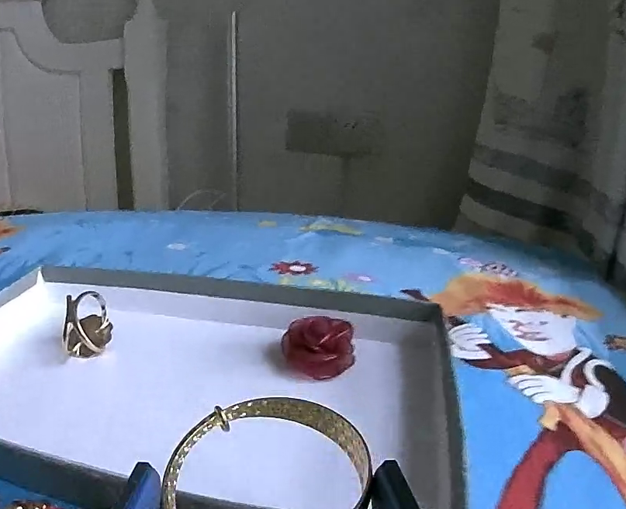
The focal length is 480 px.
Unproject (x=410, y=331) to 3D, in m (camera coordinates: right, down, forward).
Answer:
(0.062, 0.047, 0.295)

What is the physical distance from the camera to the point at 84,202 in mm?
1062

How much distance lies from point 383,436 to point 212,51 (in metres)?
0.94

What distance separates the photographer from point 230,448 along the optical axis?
20.5cm

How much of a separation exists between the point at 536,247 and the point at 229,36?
2.254ft

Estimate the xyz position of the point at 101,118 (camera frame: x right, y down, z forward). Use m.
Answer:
(-0.466, -0.330, 0.989)

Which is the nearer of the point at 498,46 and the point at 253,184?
the point at 498,46

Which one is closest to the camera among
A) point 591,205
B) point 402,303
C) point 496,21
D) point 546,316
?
point 402,303

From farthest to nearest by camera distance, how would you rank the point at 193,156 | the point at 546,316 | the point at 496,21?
the point at 193,156 > the point at 496,21 > the point at 546,316

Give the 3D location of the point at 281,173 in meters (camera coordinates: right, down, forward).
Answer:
(-0.066, -0.178, 1.036)

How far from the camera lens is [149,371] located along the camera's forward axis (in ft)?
0.85

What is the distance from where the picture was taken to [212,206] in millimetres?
1024

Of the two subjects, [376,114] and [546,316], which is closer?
[546,316]

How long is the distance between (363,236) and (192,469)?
0.36 metres

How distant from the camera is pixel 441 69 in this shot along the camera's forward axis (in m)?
0.93

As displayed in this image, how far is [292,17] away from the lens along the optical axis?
0.92 metres

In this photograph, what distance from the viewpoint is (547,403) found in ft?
0.84

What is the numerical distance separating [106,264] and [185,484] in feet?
0.97

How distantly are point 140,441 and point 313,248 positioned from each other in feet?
0.97

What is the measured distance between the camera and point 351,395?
0.25 m

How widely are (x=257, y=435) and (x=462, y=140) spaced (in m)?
0.90

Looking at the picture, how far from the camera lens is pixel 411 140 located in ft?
3.24

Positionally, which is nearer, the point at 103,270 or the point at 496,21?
the point at 103,270
